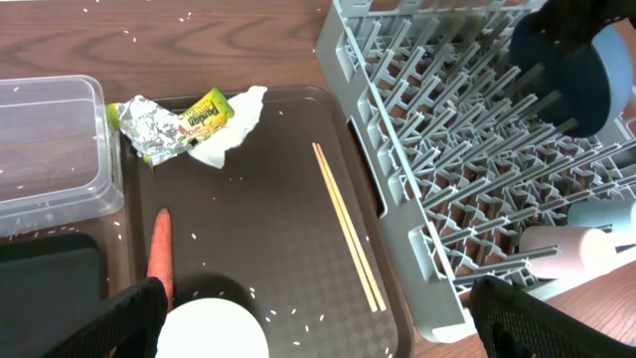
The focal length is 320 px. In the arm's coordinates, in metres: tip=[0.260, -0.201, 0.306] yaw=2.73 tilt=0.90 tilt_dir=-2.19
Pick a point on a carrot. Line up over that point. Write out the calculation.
Carrot: pixel (160, 263)
Where the gripper would land: (251, 313)
Error right in the image ≈ -0.103 m
Error up in the image ≈ 0.049 m
Image right, in the arm's axes = (cos(yaw), sin(yaw)) = (cos(2.73), sin(2.73)) = (-0.916, 0.400)
Image up, in the arm's axes = (-sin(yaw), cos(yaw)) = (-0.400, -0.916)
Move = error right * image right + error up * image up = -0.103 * (-0.916, 0.400) + 0.049 * (-0.400, -0.916) = (0.075, -0.086) m
Goal = tip + move = (0.260, -0.201) + (0.075, -0.086) = (0.335, -0.287) m
Distance to move = sqrt(0.075^2 + (-0.086)^2) = 0.114 m
Lined up already (within 0.02 m)? 0.114 >= 0.02, so no
